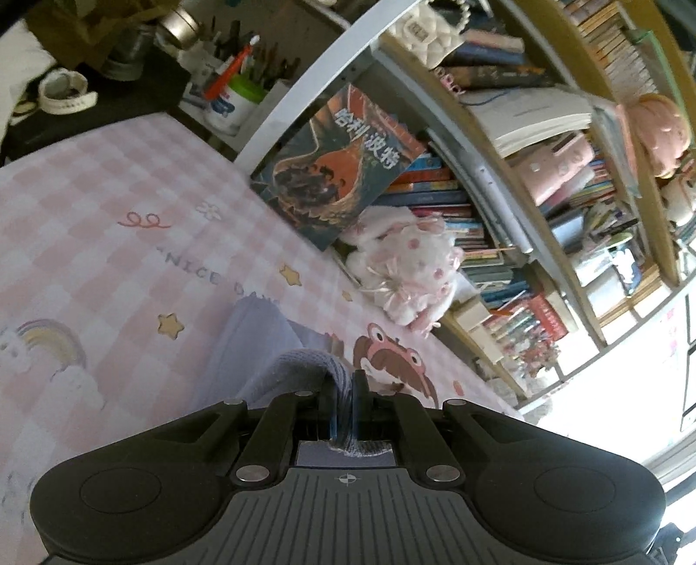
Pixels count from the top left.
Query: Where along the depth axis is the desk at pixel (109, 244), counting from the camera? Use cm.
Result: Around 24.0 centimeters.
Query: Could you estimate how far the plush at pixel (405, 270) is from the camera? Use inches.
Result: Around 20.4 inches.
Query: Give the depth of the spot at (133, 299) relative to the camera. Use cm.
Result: Around 23.5 centimeters.
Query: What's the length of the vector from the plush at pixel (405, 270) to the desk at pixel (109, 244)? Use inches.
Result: Around 16.5 inches.
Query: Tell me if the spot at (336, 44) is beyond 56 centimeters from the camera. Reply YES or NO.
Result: NO.
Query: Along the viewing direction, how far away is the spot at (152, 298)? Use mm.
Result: Around 252 millimeters.
